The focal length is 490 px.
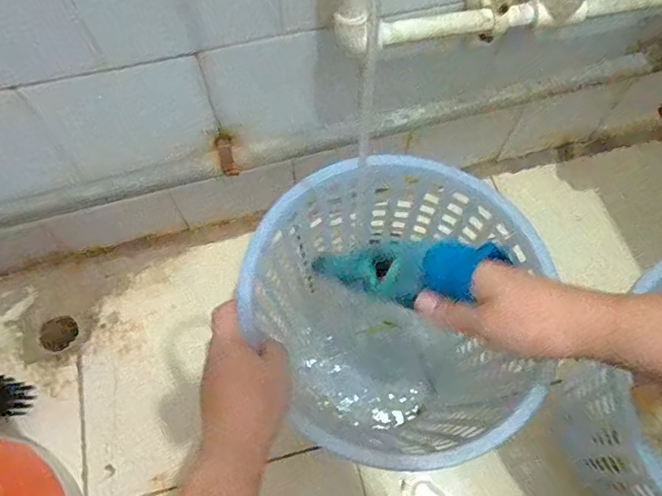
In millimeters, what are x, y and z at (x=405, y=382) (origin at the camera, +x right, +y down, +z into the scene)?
(87, 158, 580)

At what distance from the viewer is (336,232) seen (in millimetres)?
520

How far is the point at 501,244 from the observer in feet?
1.506

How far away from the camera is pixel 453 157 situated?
75.3 centimetres

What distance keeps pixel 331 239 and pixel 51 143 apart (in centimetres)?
28.4

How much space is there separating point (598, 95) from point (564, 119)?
56mm

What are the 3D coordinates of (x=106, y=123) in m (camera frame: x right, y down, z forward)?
(-0.216, -0.120, 0.474)

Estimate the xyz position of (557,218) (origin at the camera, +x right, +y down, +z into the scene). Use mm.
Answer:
(341, -44, 740)

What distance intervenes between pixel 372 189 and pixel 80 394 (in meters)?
0.432

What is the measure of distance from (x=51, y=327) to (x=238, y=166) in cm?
34.4

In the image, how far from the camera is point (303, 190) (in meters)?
0.447

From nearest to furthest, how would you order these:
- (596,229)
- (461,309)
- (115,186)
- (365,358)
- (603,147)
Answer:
1. (461,309)
2. (115,186)
3. (365,358)
4. (596,229)
5. (603,147)

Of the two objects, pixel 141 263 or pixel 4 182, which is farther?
pixel 141 263

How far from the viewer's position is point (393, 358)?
1.910 ft

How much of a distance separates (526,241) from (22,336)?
60.4cm

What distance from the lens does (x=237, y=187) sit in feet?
2.141

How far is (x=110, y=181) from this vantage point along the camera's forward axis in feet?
1.680

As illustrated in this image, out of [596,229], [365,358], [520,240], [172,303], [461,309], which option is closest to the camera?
[461,309]

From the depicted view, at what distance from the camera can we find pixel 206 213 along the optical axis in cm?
66.1

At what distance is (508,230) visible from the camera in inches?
17.75

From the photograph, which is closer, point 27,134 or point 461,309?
point 461,309

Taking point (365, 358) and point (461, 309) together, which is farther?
point (365, 358)

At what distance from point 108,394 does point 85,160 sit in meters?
0.287
